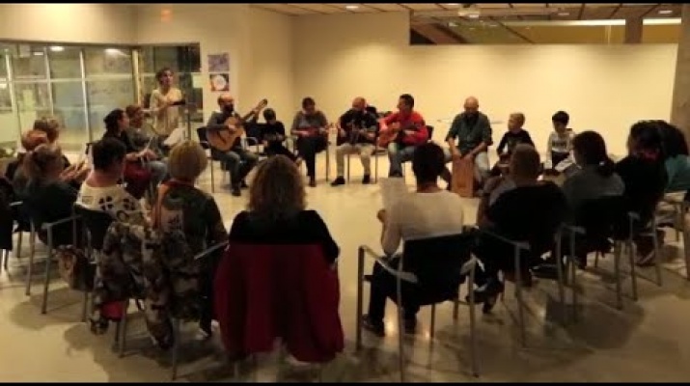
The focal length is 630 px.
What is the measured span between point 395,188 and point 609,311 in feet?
5.26

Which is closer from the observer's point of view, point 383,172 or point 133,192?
point 133,192

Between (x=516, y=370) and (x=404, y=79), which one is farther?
(x=404, y=79)

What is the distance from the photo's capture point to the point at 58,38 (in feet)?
27.9

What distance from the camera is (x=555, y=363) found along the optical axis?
305 centimetres

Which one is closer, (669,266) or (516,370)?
(516,370)

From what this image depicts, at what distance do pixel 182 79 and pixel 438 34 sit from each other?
452 centimetres

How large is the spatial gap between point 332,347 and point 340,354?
505mm

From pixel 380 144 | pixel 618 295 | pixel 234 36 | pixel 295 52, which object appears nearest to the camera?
pixel 618 295

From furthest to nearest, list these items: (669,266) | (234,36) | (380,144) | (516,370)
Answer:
(234,36), (380,144), (669,266), (516,370)

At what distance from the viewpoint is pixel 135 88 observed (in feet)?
34.4

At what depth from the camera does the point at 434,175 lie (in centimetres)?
306

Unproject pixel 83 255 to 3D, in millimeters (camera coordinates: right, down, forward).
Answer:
(-1456, 347, 3508)

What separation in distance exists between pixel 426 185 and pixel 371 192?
13.6ft

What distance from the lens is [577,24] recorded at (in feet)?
35.2

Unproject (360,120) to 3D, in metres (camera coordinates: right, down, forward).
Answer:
(0.19, -0.91, 7.87)

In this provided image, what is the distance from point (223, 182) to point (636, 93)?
701 cm

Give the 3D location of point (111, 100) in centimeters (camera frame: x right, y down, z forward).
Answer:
(-378, -149, 1020)

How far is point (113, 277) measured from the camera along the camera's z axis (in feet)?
10.0

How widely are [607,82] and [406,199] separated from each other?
28.6ft

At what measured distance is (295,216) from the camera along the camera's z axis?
2635mm

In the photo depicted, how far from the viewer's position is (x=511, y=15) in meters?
10.7

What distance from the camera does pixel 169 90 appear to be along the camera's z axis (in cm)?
763
